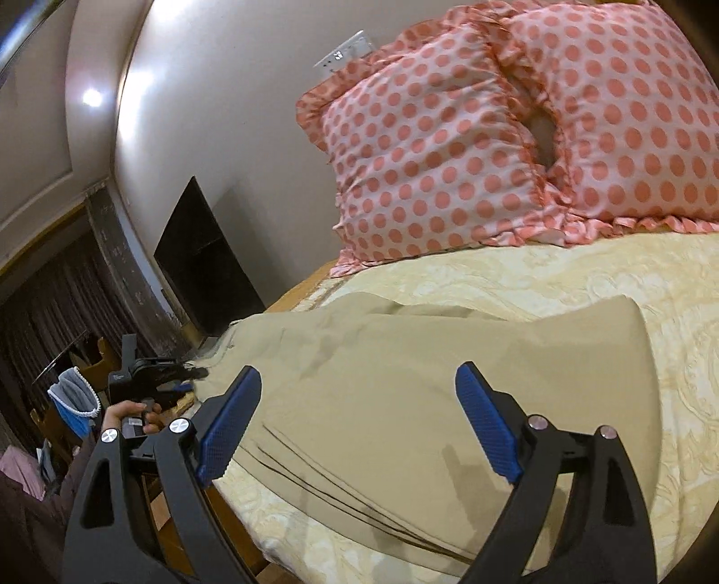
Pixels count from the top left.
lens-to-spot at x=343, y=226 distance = 58.8 cm
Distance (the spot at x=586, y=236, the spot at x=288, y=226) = 82.5 cm
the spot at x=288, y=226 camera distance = 87.9 cm
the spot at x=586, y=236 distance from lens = 26.0 cm
